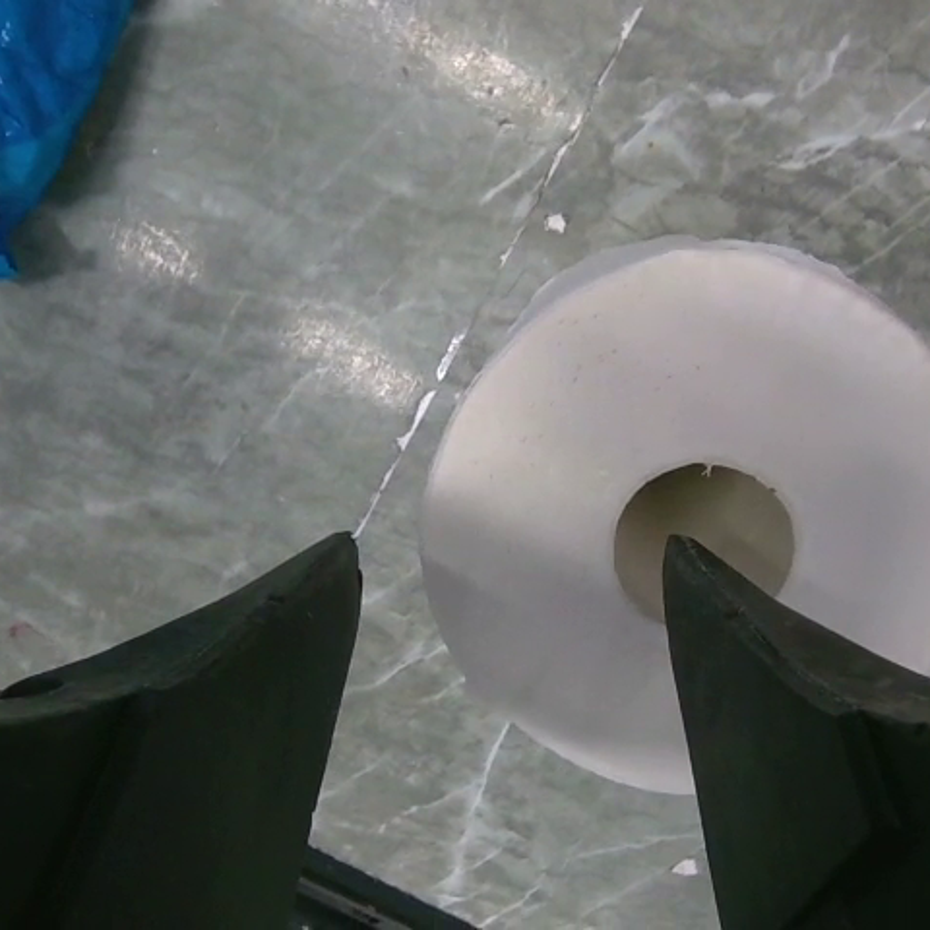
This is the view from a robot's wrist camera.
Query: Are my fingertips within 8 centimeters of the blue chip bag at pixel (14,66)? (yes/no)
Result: no
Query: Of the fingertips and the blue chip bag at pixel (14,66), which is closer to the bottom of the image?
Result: the fingertips
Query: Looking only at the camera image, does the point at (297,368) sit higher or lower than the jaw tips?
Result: higher
